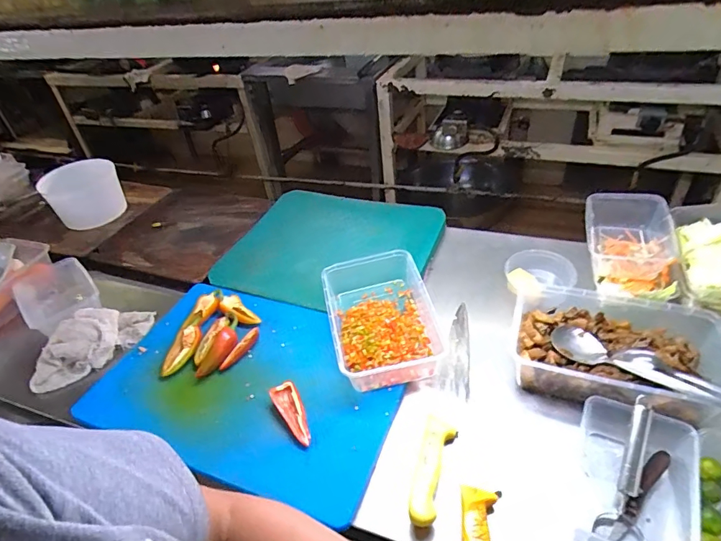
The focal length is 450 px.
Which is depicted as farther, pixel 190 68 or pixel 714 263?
pixel 190 68

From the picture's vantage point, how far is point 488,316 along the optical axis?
0.763 metres

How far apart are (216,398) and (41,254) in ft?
1.756

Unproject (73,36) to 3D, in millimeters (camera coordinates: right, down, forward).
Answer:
(-250, -203, 393)

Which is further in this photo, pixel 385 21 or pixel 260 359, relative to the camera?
pixel 260 359

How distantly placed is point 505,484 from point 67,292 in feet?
2.776

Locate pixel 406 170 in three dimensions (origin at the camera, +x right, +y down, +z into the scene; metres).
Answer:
(0.270, -0.593, 2.666)

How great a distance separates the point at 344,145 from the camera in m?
2.424

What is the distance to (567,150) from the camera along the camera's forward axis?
1787 mm

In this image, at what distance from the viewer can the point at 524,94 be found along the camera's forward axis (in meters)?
1.759

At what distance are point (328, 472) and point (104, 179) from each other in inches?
33.50

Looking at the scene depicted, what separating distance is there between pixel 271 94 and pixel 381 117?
1.909 feet

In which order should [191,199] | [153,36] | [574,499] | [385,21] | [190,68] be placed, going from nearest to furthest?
1. [385,21]
2. [153,36]
3. [574,499]
4. [191,199]
5. [190,68]

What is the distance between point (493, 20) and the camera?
10.96 inches

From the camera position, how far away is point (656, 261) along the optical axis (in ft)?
2.318

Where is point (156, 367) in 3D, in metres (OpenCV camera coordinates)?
(-0.317, 0.151, 0.702)

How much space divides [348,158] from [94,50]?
7.077 ft

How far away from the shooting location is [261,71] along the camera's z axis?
1.877 m

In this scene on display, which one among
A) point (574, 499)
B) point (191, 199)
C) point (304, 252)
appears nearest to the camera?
point (574, 499)

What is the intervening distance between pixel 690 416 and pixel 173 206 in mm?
1071

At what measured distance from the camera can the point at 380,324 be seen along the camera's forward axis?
0.694m

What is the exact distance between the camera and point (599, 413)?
1.895ft
